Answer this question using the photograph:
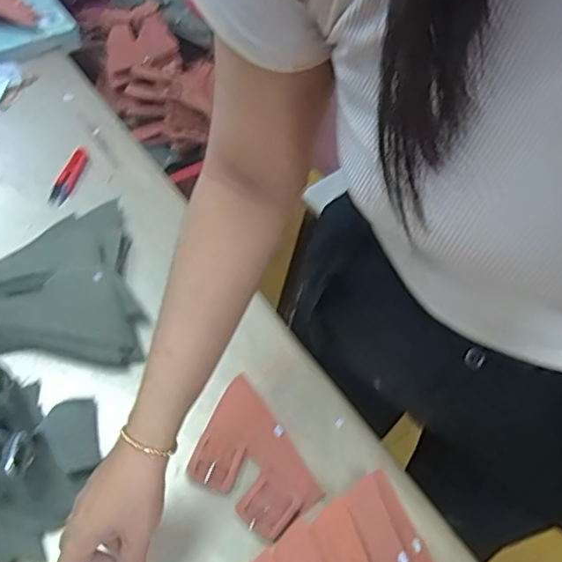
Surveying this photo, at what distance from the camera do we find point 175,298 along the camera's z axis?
1.336 feet

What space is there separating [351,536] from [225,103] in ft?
1.203

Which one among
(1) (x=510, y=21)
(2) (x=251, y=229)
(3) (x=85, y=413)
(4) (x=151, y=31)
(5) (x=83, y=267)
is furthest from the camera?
(4) (x=151, y=31)

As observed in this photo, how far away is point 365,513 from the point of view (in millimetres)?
500

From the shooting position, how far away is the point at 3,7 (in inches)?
37.75

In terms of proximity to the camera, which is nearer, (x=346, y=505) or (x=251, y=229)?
(x=251, y=229)

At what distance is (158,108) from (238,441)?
706 millimetres

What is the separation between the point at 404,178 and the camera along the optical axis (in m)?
0.256

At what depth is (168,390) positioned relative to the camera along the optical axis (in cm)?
40.4

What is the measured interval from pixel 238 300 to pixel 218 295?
0.060ft

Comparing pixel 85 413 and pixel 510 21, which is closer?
pixel 510 21

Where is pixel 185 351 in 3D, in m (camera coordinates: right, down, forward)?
(-0.072, 0.053, 0.410)

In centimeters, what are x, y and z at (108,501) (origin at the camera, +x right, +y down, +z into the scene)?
(-12.9, 16.5, 40.6)

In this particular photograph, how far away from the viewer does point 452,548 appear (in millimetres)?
502

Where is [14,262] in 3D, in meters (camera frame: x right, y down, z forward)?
(-0.312, -0.021, 0.633)

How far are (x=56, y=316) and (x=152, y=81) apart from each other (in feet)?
2.011

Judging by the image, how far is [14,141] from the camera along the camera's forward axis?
81.0 cm

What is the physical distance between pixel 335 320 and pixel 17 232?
439 mm

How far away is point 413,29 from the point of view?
219 millimetres

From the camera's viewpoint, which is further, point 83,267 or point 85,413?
point 83,267

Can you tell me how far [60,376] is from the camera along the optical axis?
0.576m

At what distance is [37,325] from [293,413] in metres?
0.294

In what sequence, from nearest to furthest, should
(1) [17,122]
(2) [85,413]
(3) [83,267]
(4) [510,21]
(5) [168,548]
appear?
(4) [510,21], (5) [168,548], (2) [85,413], (3) [83,267], (1) [17,122]
